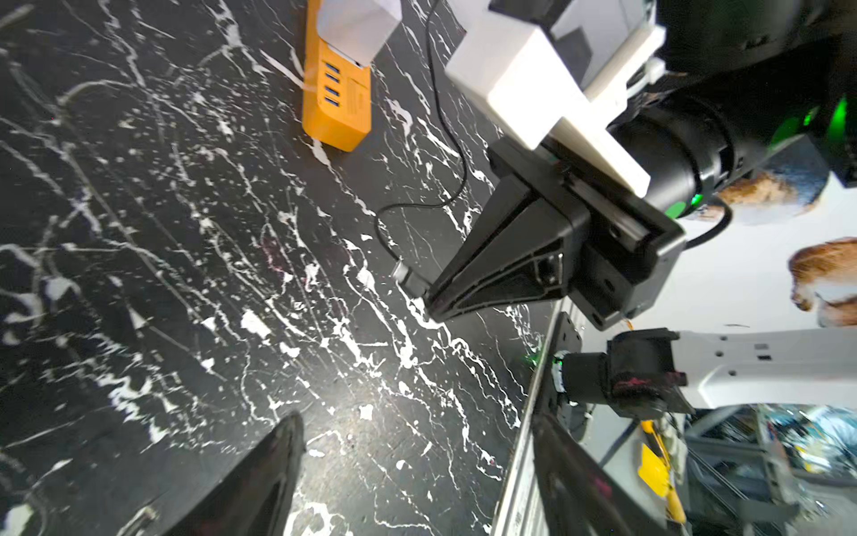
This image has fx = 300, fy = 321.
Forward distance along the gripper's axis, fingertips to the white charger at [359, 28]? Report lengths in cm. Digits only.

23.1

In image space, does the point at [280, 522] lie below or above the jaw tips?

below

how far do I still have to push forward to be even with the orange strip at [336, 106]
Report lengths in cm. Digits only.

20.6

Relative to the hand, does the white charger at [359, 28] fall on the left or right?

left

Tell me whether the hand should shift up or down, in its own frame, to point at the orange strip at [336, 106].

up

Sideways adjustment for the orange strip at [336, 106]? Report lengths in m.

left 0.066

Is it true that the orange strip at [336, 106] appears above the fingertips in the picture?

yes

